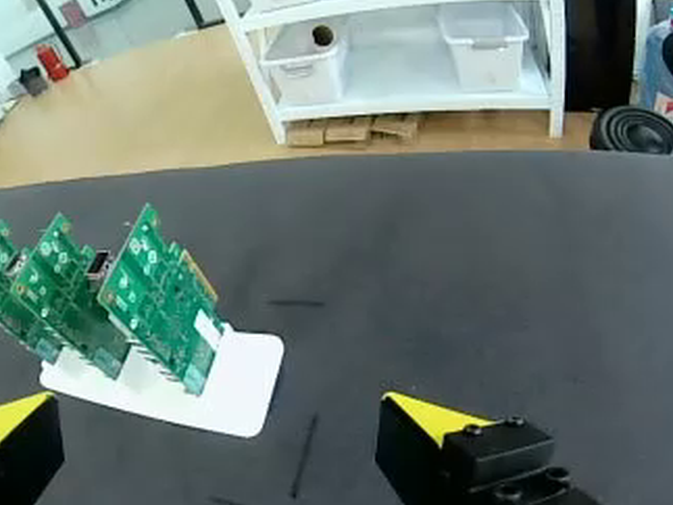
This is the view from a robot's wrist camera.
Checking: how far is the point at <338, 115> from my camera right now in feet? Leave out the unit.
5.7
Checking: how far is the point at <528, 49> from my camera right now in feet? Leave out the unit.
5.1
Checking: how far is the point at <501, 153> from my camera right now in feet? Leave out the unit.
1.3
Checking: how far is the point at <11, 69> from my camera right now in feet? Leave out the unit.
12.0
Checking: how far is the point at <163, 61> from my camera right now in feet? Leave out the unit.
9.6
